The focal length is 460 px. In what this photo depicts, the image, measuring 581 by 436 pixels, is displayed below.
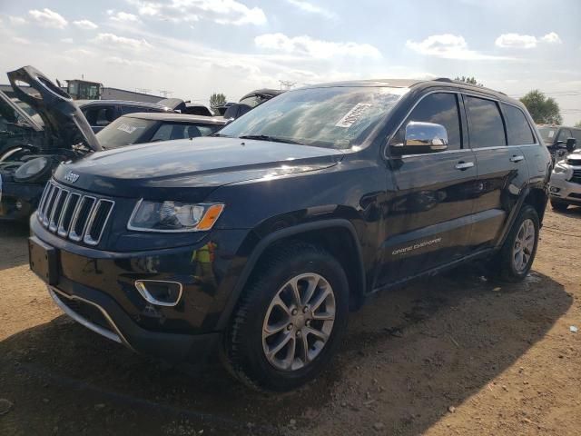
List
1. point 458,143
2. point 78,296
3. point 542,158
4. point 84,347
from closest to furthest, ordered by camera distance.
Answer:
point 78,296 < point 84,347 < point 458,143 < point 542,158

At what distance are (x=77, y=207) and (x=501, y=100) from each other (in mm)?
3994

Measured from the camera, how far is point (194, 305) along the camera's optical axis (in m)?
2.19

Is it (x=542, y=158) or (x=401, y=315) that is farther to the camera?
(x=542, y=158)

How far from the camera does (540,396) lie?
2865 mm

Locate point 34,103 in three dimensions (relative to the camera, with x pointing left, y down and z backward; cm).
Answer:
(317, -142, -573)

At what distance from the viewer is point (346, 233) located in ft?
9.13

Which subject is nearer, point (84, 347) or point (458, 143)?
point (84, 347)

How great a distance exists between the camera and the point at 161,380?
2760 mm

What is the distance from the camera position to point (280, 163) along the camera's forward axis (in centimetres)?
263

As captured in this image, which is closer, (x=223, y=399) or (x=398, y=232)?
(x=223, y=399)

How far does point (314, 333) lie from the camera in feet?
8.99

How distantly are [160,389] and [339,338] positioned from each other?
3.62ft

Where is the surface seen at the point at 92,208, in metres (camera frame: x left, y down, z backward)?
(1.01, -0.05, -2.36)

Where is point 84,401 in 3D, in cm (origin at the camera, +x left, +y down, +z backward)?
(111, 99, -250)

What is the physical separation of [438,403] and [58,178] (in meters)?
2.62

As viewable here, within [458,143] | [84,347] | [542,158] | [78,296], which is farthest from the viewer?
[542,158]

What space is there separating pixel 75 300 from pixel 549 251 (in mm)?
6260

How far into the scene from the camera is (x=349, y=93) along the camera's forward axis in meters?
3.58

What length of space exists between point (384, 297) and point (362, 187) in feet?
5.87

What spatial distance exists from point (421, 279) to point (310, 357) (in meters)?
1.25

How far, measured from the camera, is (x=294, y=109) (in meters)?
3.71

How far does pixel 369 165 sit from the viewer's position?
2.92 m
